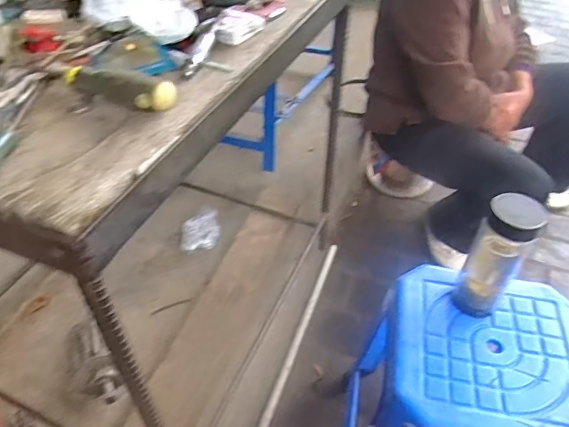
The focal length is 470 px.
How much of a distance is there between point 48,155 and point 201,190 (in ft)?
2.849

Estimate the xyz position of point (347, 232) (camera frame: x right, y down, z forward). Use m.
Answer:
(0.202, 0.061, 1.504)

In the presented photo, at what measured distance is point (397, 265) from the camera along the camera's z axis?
1413mm

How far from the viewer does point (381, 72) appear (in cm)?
133.3

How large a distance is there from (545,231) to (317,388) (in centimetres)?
88.0

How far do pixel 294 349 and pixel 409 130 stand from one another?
65.1cm

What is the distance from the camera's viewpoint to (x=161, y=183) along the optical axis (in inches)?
15.25

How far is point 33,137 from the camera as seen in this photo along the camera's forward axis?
40.7cm

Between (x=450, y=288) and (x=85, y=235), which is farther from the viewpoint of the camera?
(x=450, y=288)

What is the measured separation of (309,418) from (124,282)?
0.521 metres

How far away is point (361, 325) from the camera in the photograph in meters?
1.263

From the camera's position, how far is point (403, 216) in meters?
1.501

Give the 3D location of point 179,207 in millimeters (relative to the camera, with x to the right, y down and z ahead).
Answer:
(-275, -15, 1237)

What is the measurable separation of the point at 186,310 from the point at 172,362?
17.5 centimetres

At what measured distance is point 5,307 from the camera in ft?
3.181

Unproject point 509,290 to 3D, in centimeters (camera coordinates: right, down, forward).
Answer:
(35.2, 12.0, 74.0)

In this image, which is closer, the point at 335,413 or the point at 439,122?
the point at 335,413

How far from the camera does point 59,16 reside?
563mm

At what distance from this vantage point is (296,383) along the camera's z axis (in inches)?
43.06

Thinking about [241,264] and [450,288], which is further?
[241,264]

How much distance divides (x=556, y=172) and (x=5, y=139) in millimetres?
1669

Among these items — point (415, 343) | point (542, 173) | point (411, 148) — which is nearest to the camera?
point (415, 343)

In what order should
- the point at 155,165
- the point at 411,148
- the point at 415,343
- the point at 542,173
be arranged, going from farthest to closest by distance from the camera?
the point at 411,148 → the point at 542,173 → the point at 415,343 → the point at 155,165
